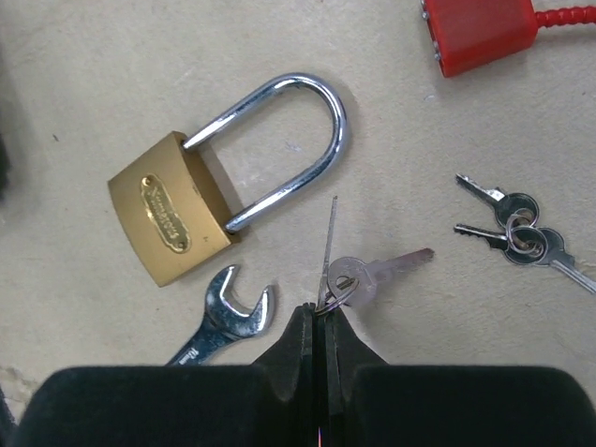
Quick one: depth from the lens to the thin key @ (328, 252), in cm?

17.2 cm from the camera.

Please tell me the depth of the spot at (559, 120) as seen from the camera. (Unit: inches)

Roughly 5.4 in from the viewpoint.

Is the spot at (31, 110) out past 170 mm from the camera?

Yes

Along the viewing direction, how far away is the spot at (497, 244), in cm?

I'd estimate 14.7 cm.

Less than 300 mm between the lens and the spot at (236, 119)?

Yes

